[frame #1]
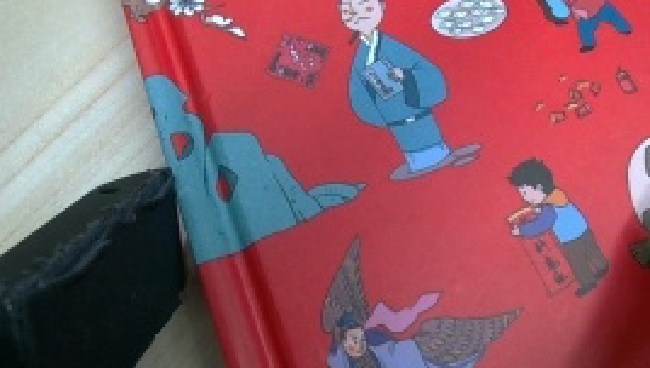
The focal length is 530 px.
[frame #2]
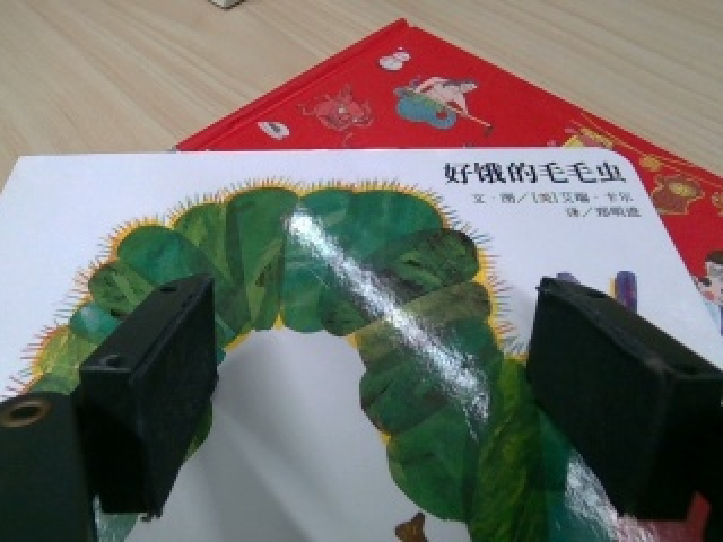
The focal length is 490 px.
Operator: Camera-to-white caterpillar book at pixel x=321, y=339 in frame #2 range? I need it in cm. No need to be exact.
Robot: 11 centimeters.
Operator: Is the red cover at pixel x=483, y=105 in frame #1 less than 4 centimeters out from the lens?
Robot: No.
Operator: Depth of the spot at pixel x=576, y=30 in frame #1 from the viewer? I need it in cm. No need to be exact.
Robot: 10 centimeters.
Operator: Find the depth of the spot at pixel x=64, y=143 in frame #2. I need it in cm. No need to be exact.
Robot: 18 centimeters.
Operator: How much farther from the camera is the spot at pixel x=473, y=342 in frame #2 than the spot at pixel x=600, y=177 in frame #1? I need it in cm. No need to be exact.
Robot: 2 centimeters.
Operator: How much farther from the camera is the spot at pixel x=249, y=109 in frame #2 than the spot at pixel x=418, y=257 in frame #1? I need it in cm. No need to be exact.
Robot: 9 centimeters.
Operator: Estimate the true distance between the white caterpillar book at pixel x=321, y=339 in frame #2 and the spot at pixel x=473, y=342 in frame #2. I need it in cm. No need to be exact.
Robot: 3 centimeters.
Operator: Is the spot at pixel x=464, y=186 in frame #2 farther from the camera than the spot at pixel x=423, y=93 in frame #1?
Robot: Yes.
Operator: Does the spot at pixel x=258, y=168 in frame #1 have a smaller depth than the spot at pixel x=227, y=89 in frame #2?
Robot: Yes.
